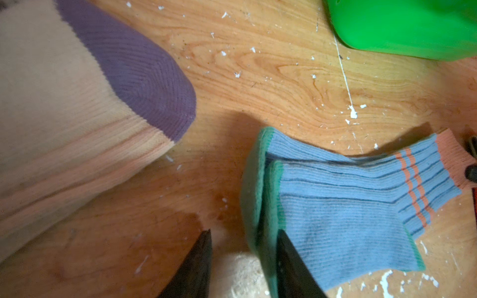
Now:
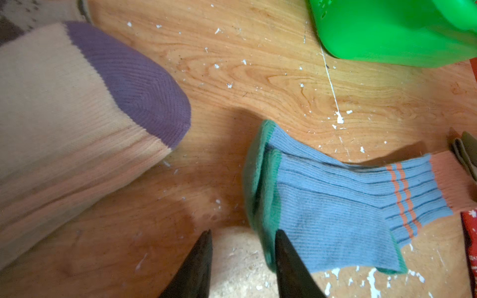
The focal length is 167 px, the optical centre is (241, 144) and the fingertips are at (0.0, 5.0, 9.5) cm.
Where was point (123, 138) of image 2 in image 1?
[121, 129]
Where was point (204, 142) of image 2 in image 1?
[209, 136]
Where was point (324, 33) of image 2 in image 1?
[338, 20]
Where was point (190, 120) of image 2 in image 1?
[195, 110]
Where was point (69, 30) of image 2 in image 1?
[59, 4]
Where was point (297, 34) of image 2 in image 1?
[309, 21]
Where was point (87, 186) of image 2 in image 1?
[81, 181]
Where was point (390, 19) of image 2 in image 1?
[416, 2]
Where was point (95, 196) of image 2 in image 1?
[89, 193]
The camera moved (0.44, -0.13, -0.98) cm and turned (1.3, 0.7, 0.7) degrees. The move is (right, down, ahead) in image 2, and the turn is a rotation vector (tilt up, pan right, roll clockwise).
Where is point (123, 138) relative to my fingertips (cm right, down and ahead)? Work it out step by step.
In image 1: (121, 129)
Lens distortion: small
Corrected for the turn = (121, 129) rotated by (-1.3, -0.7, -0.7) degrees = (118, 134)
Shift in x = 118 − 123 = -5 px, too small to triangulate
Depth by eye ≈ 9.4 cm
Right of the camera = (x − centre x) × depth / focal length = (123 − 241) × 9.4 / 167 = -6.6 cm
Down from the camera = (y − centre y) × depth / focal length = (138 − 144) × 9.4 / 167 = -0.3 cm
From the fingertips = (right, down, depth) − fingertips = (-6.6, -0.3, 9.4) − (0.0, 5.0, 9.5) = (-6.6, -5.3, -0.1) cm
Would the fingertips close on that exact spot? no
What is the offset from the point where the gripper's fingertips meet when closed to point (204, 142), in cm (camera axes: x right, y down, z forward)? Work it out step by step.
In image 1: (209, 136)
Lens distortion: small
Corrected for the turn = (209, 136) rotated by (-1.3, -0.7, -0.7) degrees = (207, 140)
Shift in x = 207 − 204 = 3 px, too small to triangulate
Depth by eye ≈ 12.0 cm
Right of the camera = (x − centre x) × depth / focal length = (204 − 241) × 12.0 / 167 = -2.7 cm
Down from the camera = (y − centre y) × depth / focal length = (142 − 144) × 12.0 / 167 = -0.1 cm
From the fingertips = (right, down, depth) − fingertips = (-2.7, -0.1, 12.0) − (0.0, 5.0, 9.5) = (-2.7, -5.1, 2.5) cm
Would the fingertips close on that exact spot? no
